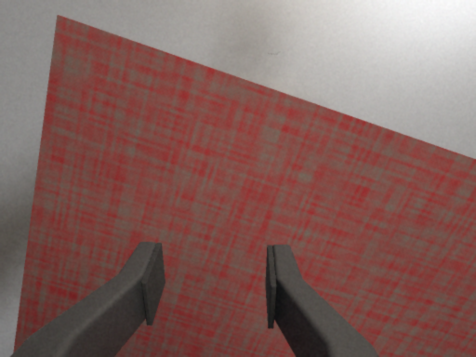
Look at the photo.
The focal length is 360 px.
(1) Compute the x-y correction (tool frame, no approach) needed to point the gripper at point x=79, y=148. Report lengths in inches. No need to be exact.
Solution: 3 inches left and 1 inch up
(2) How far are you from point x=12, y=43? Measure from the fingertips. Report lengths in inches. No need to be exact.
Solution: 5 inches
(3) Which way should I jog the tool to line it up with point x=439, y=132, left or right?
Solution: Right
